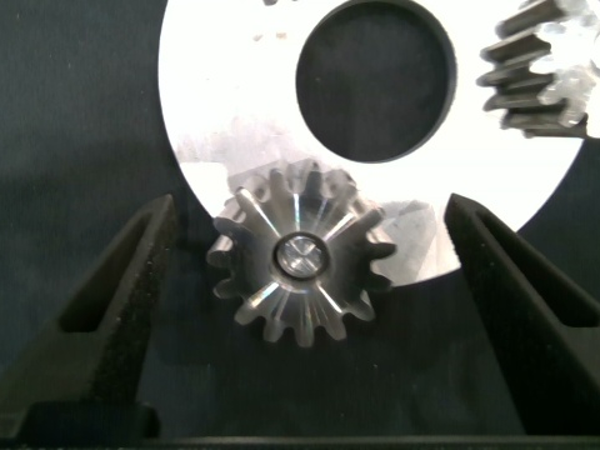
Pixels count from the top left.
Say the depth of the larger gear at x=298, y=265. [millimetres] 107 mm
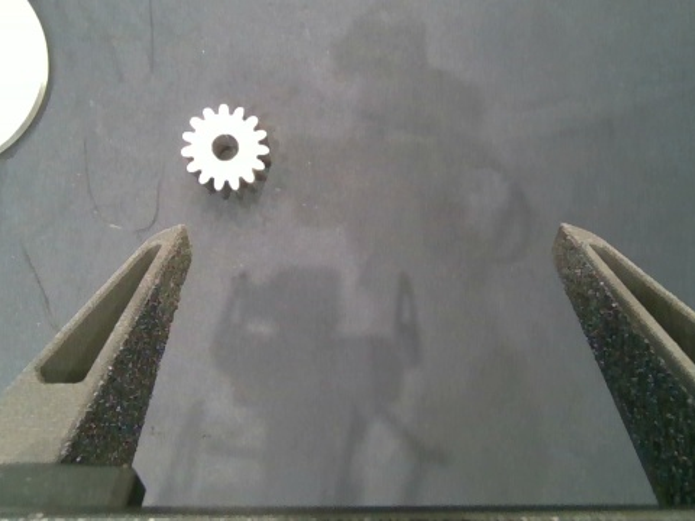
Say the depth of the larger gear at x=225, y=149. [millimetres] 283 mm
